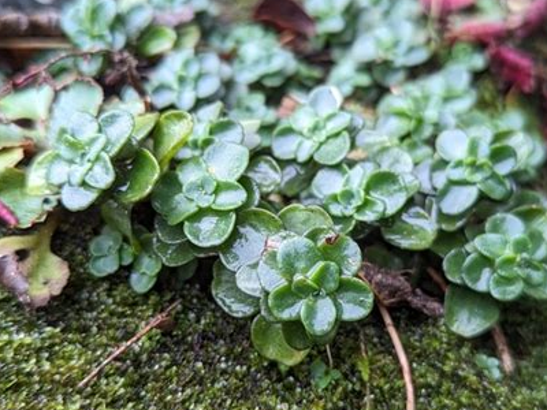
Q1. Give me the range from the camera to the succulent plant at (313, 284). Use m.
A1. 0.156

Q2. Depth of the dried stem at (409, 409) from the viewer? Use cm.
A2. 16.3

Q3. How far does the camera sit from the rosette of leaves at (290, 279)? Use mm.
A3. 156

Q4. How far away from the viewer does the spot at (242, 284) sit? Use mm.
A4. 162

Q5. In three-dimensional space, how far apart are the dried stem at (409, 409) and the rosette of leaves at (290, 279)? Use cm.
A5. 3.0

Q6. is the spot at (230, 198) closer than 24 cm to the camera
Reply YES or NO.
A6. YES

